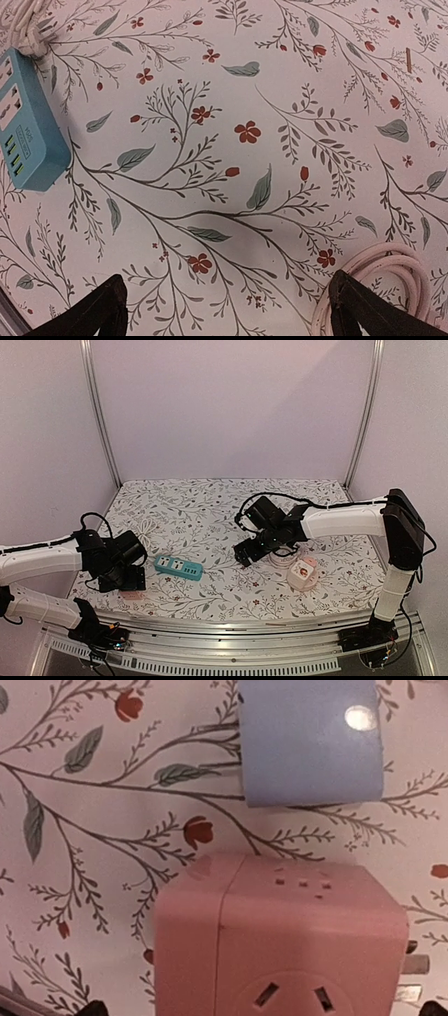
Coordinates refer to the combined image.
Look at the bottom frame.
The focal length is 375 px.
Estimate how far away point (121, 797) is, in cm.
13.8
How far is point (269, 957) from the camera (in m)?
0.080
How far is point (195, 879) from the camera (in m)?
0.096
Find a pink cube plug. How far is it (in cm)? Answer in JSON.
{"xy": [282, 990], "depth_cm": 8.1}
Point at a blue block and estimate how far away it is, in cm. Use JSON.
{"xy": [310, 737], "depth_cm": 10.4}
